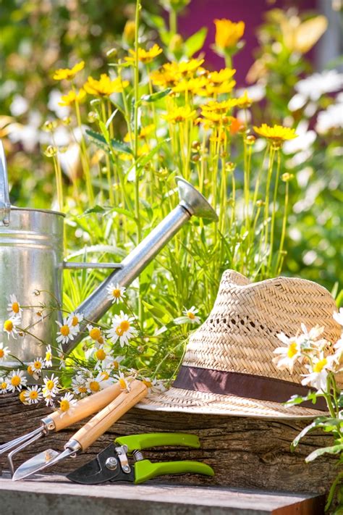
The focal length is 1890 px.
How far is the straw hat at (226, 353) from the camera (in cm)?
251.9
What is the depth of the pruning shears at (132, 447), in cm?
245.4
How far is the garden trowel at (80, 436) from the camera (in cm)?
247.8
